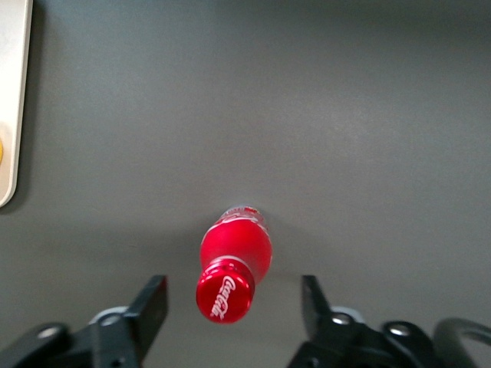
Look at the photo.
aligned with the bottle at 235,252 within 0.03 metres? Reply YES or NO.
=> YES
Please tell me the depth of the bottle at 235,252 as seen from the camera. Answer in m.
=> About 0.16 metres.
